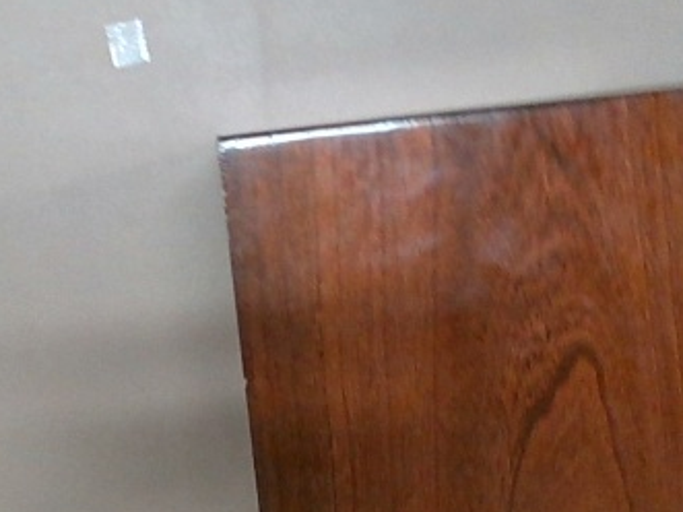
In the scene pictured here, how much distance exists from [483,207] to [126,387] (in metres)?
0.316

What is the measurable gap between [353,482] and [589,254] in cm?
15.0

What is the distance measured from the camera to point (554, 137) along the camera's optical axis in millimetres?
372

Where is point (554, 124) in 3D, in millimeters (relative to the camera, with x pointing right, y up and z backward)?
(93, 58, -371)

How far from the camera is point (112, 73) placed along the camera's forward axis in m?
0.538

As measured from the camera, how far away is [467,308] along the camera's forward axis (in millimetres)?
377

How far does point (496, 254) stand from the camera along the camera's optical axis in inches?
14.78

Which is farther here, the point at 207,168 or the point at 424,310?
the point at 207,168

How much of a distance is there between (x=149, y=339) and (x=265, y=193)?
24.9 cm

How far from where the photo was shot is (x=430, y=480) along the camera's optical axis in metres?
0.385

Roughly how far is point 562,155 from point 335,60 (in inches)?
9.09

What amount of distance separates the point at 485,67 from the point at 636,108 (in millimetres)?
212

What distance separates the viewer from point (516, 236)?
1.232 feet

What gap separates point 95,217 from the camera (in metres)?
0.549

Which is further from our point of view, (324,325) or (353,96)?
(353,96)

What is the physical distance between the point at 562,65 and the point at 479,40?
61mm

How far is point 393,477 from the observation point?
38.3 centimetres

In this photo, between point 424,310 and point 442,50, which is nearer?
point 424,310

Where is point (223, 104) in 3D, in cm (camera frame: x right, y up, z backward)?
(-8.3, 10.6, -55.2)

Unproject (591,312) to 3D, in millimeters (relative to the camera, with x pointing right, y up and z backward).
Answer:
(113, -26, -385)

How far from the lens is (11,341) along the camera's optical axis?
1.809ft
